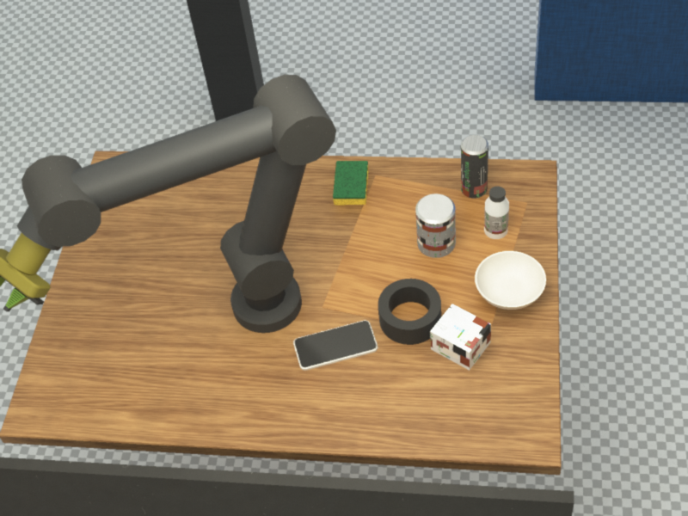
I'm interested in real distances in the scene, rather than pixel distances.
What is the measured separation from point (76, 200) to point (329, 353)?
1.825 feet

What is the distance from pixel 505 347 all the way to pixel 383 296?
238 millimetres

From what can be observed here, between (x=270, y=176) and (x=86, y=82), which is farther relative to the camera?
(x=86, y=82)

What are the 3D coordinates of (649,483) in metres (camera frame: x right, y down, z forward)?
(0.720, 0.532, 2.607)

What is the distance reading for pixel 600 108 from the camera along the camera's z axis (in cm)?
338.2

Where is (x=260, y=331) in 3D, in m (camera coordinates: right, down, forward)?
(-0.155, 0.136, 2.046)

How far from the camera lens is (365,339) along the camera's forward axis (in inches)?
79.36

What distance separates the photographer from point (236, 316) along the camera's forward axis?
6.757ft

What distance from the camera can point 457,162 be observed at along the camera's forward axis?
2.28 m

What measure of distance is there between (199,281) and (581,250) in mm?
1307

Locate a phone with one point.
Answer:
(334, 345)

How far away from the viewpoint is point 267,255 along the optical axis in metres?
1.92

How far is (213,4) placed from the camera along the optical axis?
3.11 metres

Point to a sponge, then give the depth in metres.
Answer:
[350,182], 2.234 metres

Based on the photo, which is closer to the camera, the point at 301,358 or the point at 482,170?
the point at 301,358

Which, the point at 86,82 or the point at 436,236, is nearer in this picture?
the point at 436,236

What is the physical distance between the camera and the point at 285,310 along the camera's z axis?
2037 millimetres

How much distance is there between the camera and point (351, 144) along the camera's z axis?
337.6 centimetres

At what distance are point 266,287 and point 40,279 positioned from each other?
0.39m
